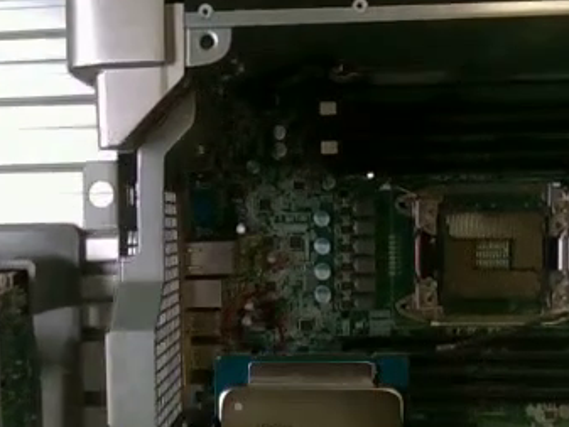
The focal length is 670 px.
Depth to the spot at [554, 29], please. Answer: Roughly 0.246m
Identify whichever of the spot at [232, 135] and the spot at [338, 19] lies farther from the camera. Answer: The spot at [232, 135]
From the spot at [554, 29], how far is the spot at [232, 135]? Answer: Roughly 0.180m
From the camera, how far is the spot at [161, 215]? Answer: Roughly 0.234m
